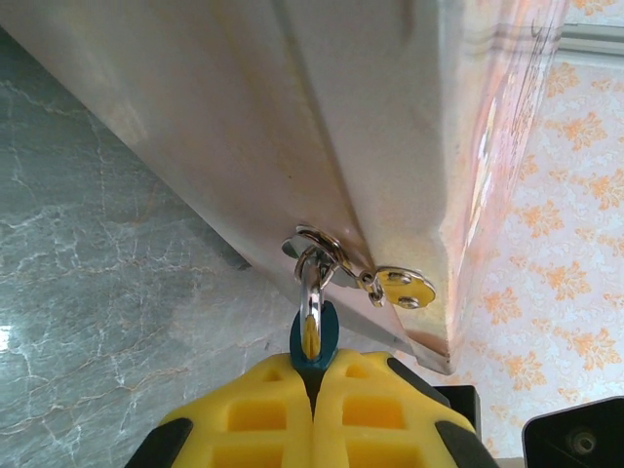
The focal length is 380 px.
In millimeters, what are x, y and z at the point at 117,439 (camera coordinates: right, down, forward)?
(-88, 94, 175)

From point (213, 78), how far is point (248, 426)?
0.064 m

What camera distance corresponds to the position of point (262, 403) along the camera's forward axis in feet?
0.234

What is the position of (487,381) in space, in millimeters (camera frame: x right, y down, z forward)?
(270, 219, 569)

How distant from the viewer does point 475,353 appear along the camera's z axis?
0.584 metres

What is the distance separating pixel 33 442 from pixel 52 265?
0.239ft

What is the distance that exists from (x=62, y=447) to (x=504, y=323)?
0.577 metres

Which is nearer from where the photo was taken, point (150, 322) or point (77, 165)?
point (77, 165)

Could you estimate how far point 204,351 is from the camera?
0.661 feet

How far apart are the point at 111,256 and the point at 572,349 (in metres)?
0.604

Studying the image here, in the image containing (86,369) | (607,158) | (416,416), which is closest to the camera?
(416,416)

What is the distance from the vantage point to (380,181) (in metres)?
0.064

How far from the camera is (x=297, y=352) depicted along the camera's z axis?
85mm

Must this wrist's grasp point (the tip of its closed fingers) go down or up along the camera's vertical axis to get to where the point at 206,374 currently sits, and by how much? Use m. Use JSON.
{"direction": "down", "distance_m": 0.043}

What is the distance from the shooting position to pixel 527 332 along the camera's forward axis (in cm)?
55.5

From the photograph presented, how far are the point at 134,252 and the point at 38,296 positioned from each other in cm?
3.3

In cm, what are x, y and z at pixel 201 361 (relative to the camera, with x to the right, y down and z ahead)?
(-5.6, 6.7, 20.3)

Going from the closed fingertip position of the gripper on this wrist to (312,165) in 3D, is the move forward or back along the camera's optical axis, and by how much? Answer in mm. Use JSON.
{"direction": "back", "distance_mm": 24}

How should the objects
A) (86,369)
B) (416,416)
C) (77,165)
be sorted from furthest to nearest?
(86,369) → (77,165) → (416,416)

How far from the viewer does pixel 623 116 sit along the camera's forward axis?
54.1 centimetres

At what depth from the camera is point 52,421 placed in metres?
0.144

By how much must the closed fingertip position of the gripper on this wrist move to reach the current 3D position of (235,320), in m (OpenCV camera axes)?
(-0.041, 0.013, 0.120)

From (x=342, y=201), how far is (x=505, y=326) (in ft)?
1.944

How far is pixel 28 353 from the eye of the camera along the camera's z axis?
0.127m

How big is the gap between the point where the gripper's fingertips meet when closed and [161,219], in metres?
0.089

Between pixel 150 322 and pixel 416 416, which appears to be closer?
pixel 416 416

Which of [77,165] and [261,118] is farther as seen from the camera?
[77,165]
